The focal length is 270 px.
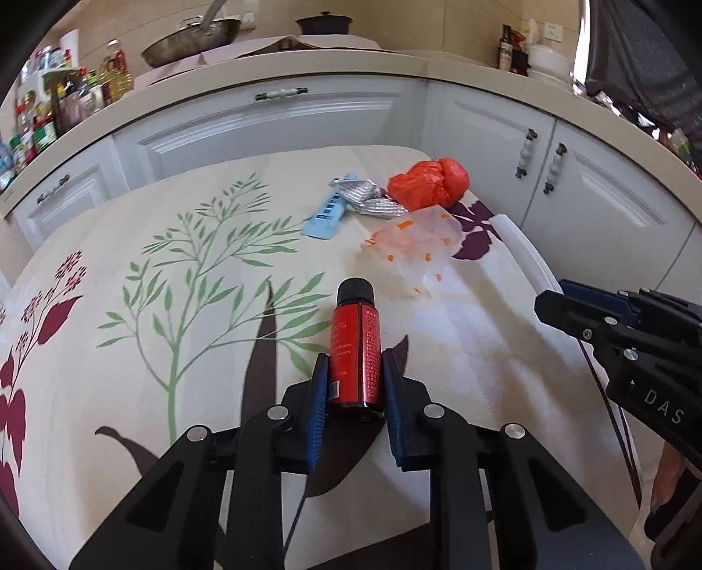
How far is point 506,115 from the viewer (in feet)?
1.39

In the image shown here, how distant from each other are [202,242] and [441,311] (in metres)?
0.19

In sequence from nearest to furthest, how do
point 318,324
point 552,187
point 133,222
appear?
point 318,324, point 133,222, point 552,187

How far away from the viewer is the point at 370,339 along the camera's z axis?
0.378 ft

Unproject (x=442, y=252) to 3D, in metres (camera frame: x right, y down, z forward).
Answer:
(0.057, -0.028, 0.168)

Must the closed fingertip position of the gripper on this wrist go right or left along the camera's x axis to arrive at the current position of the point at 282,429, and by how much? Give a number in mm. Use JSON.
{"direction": "left", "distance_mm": 21}

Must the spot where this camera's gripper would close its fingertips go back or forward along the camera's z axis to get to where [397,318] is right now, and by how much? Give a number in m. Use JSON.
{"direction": "forward", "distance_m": 0.019}

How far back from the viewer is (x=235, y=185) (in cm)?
27.3

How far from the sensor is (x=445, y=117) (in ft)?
1.92

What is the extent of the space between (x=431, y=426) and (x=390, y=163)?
319mm

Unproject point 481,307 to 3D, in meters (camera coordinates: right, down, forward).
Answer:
(0.079, 0.008, 0.155)

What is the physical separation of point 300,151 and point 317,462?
0.38 m

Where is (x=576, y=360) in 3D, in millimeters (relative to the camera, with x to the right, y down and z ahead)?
(142, 42, 125)

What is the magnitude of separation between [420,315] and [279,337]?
0.259 ft

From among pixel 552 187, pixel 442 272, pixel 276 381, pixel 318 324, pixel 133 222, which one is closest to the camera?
pixel 276 381

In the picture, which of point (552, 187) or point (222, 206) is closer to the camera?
point (222, 206)

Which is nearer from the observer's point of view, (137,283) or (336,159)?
(137,283)

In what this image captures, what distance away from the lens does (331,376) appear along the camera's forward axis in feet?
0.34

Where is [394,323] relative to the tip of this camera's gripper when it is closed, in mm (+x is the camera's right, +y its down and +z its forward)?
(22, -19, 16)

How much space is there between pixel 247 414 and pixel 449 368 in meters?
0.10

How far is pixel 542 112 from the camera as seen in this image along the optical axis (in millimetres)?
343

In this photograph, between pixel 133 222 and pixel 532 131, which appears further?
pixel 532 131

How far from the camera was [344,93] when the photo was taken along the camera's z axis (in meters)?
0.51

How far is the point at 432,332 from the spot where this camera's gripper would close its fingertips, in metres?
0.05

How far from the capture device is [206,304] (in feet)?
0.50

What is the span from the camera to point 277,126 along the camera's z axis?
19.98 inches

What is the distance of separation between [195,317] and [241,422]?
76mm
